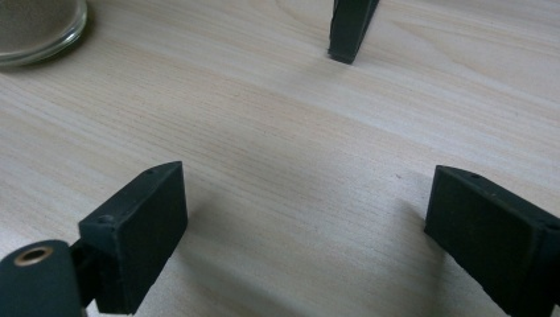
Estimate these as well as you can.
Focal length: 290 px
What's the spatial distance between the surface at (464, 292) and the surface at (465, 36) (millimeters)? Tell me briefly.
The distance is about 170 mm.
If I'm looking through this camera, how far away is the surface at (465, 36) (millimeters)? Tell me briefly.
199 mm from the camera.
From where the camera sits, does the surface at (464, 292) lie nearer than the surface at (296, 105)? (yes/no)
Yes.
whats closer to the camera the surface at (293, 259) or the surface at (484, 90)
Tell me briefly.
That would be the surface at (293, 259).
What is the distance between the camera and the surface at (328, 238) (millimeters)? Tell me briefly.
132 mm from the camera.
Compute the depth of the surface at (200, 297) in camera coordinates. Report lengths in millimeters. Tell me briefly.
The camera is 120 mm from the surface at (200, 297).
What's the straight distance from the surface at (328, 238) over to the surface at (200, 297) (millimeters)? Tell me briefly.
About 61 mm, straight-line.
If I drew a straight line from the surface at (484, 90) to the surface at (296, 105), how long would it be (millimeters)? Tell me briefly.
It comes to 117 mm.
